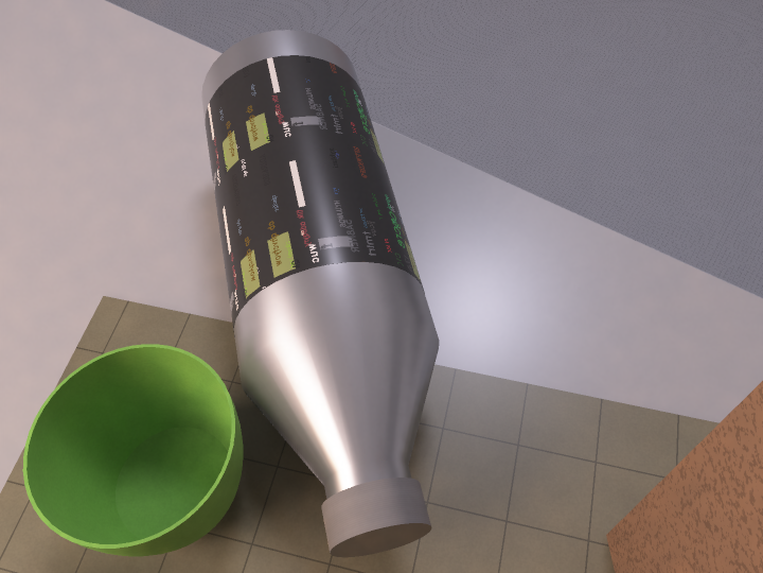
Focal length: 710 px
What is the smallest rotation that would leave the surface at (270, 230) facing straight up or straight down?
22°
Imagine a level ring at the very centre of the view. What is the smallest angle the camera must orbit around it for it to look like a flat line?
58°
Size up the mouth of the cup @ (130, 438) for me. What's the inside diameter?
5.9 cm
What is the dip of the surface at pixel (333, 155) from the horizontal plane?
21°
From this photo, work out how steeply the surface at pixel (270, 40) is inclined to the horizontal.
1°
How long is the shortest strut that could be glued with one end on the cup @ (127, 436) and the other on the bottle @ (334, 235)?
0.5 cm
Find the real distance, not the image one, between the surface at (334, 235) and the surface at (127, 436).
10.3 cm
